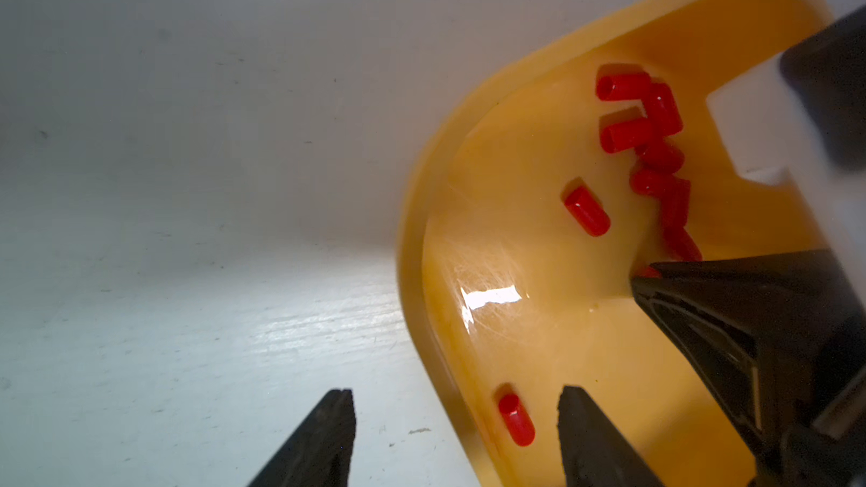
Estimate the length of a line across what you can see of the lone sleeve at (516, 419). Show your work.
Physical span ≈ 2.9 cm
Edges: (502, 392), (529, 444)
Span in the image = sqrt((529 - 502)^2 + (444 - 392)^2) = 59 px
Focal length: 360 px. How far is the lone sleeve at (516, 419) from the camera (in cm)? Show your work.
Depth = focal length * physical span / span in the image = 360 * 2.9 / 59 = 17.7 cm
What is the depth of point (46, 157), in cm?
10.9
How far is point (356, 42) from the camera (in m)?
0.13
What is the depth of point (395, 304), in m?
0.15
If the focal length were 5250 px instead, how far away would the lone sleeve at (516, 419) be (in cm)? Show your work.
Depth = focal length * physical span / span in the image = 5250 * 2.9 / 59 = 258.1 cm
